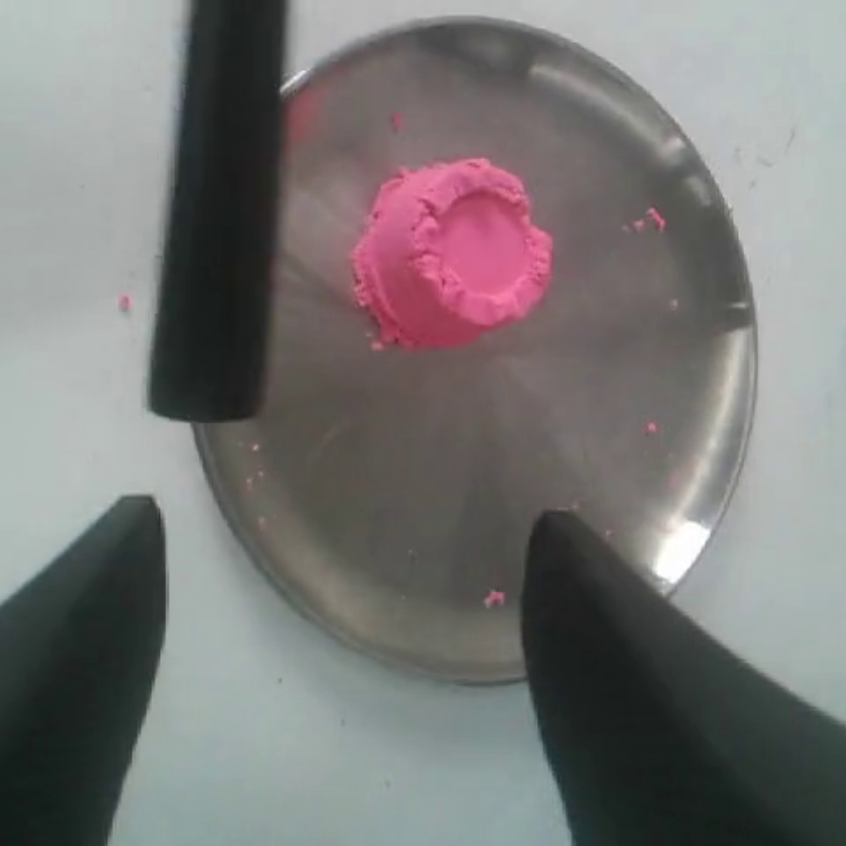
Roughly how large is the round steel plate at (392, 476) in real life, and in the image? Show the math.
Actual size: about 29.8 cm
Opposite edges: (410, 666), (574, 46)
Size in pixels = sqrt((574 - 410)^2 + (666 - 46)^2) = 641 px
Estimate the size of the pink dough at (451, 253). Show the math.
Actual size: about 8.2 cm
Opposite edges: (354, 267), (551, 239)
Size in pixels = sqrt((551 - 354)^2 + (267 - 239)^2) = 199 px
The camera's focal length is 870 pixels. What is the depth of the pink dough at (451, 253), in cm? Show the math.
Depth = focal length * actual size / size in pixels = 870 * 8.2 / 199 = 35.8 cm
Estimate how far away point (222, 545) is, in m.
0.327
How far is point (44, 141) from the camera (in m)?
0.326
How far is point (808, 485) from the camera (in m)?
0.441
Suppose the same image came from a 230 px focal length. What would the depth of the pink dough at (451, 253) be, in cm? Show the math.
Depth = focal length * actual size / size in pixels = 230 * 8.2 / 199 = 9.5 cm
